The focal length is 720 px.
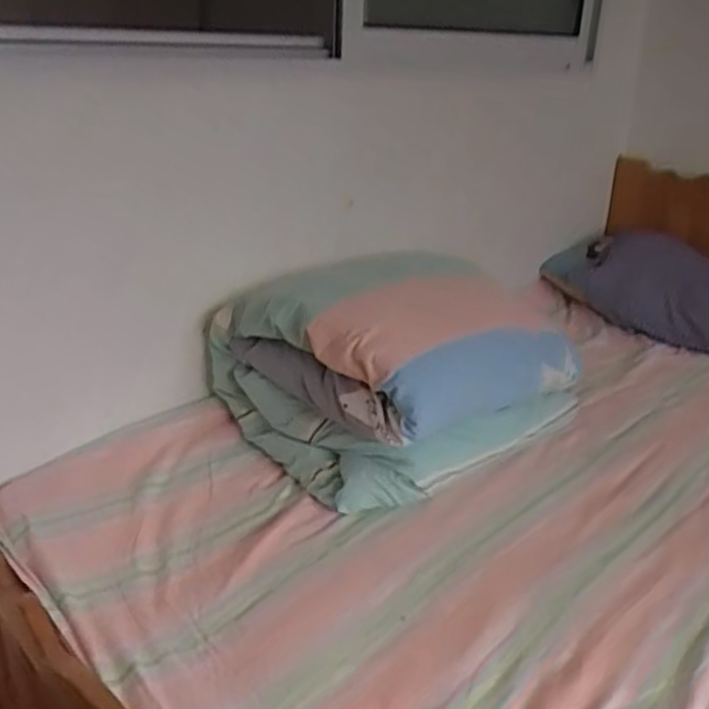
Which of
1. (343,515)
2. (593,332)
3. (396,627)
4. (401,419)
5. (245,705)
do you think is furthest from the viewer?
(593,332)

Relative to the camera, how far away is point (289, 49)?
2088mm

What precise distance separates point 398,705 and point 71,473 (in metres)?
0.724

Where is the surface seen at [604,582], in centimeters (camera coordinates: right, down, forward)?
(40.5, 36.9, 116.9)

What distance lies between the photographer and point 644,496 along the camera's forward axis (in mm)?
1401

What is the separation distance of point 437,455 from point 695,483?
57.2cm

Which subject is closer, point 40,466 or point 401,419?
point 401,419

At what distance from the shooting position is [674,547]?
1.241 meters

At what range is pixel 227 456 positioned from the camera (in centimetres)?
142.9

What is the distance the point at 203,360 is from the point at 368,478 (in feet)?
1.570

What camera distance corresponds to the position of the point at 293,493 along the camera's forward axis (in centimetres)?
132.3

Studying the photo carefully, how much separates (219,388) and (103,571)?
48.0 centimetres

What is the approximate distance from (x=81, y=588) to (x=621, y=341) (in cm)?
176.3

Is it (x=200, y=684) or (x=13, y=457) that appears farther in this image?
(x=13, y=457)

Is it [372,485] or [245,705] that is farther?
[372,485]

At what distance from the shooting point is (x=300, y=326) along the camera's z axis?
1.275m

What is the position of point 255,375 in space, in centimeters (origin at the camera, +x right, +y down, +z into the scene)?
(-19.3, 4.0, 139.5)

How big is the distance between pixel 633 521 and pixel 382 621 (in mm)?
560

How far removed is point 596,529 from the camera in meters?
1.318

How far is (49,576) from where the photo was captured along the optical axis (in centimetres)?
105.3

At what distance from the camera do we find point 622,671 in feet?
3.151

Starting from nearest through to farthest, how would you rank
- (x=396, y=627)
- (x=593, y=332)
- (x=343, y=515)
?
(x=396, y=627), (x=343, y=515), (x=593, y=332)

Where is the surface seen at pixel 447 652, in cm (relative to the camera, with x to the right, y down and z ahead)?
(12.9, 41.5, 100.2)
